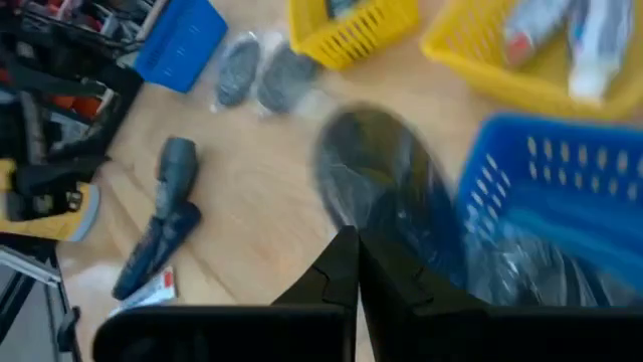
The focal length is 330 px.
* **the spot at <16, 143> vs the spot at <32, 337> farther:** the spot at <32, 337>
* **straight-line distance the spot at <32, 337> to the spot at <624, 143>:** 32 inches
* **the spot at <627, 182> distance to camera:** 6 inches
* **proximity winner the spot at <458, 163> vs the spot at <208, 64>:** the spot at <458, 163>
* **the spot at <592, 162> depth:** 6 inches
* **measured depth of the spot at <624, 143>:** 5 inches
* **the spot at <16, 143> to the spot at <208, 64> dist:** 10 inches
